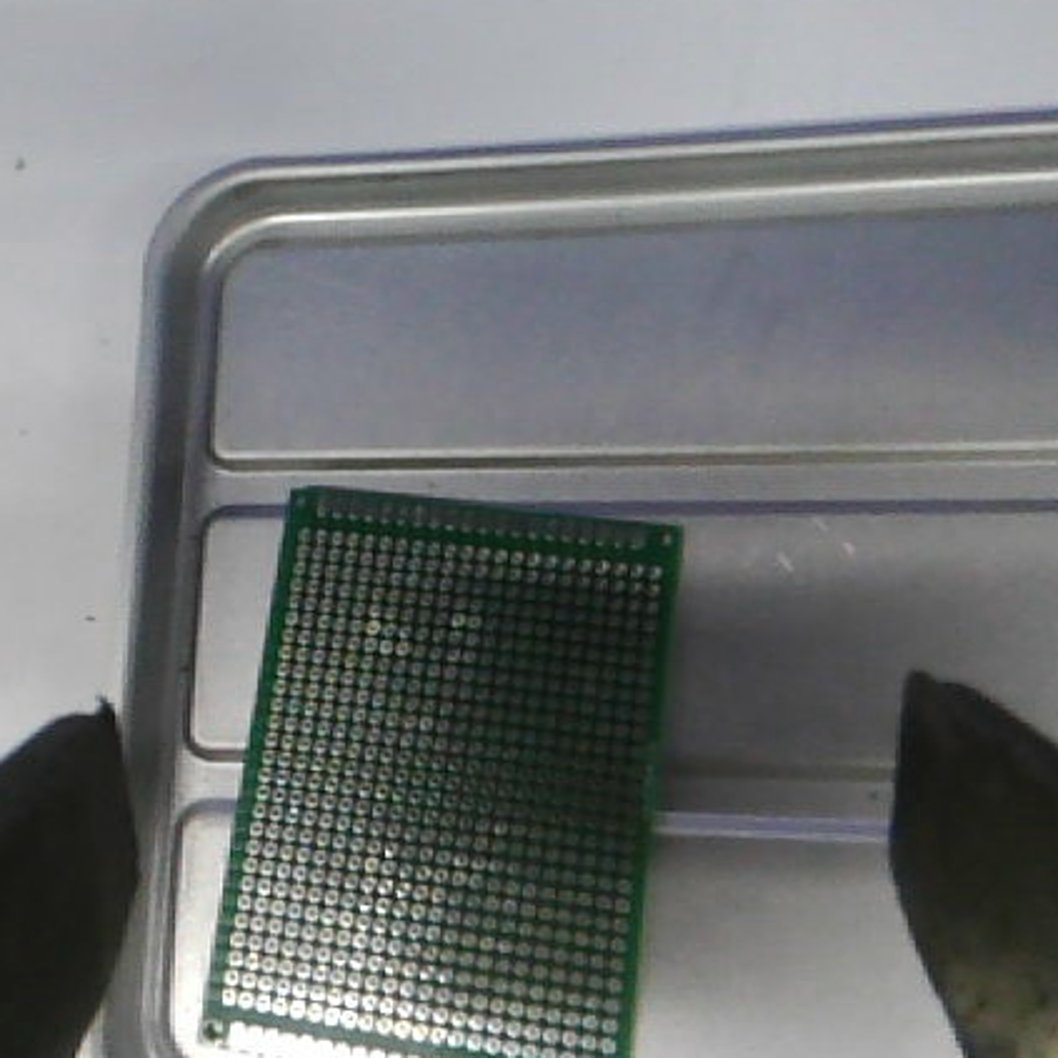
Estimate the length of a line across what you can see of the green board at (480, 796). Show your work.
Actual span ≈ 5.9 cm
Endpoints: (247, 770), (652, 816)
Apparent span = √((652 - 247)² + (816 - 770)²) = 408 px
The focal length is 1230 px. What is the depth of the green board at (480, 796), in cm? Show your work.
Depth = focal length · actual span / apparent span = 1230 · 5.9 / 408 = 17.8 cm
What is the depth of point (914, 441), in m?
0.18
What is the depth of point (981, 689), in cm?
16.9
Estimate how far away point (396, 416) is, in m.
0.19
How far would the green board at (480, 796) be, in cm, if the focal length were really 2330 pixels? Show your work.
Depth = focal length · actual span / apparent span = 2330 · 5.9 / 408 = 33.7 cm
